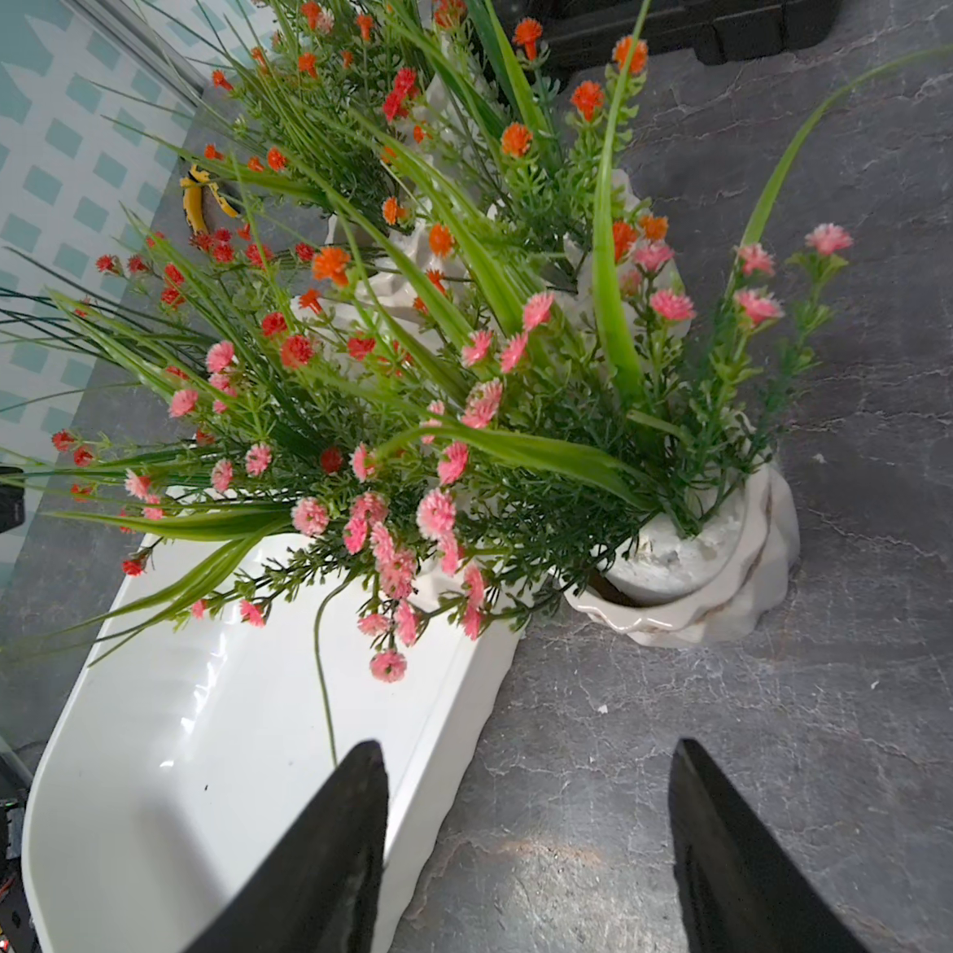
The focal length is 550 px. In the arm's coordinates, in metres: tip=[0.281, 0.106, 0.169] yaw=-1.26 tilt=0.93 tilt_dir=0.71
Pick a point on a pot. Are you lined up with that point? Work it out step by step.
Pot: at (735, 564)
Going straight down, the gripper lands at: (714, 739)
Offset right in the image ≈ 0.028 m
Offset up in the image ≈ 0.050 m
Image right, in the arm's axes = (cos(yaw), sin(yaw)) = (cos(-1.26), sin(-1.26)) = (0.306, -0.952)
Image up, in the arm's axes = (-sin(yaw), cos(yaw)) = (0.952, 0.306)
Move = offset right × image right + offset up × image up = 0.028 × (0.306, -0.952) + 0.050 × (0.952, 0.306) = (0.056, -0.011) m
Target = tip + move = (0.281, 0.106) + (0.056, -0.011) = (0.337, 0.095) m
Length of the move = √(0.056² + (-0.011)²) = 0.057 m
Lined up (within 0.02 m)? 0.057 ≥ 0.02, so no
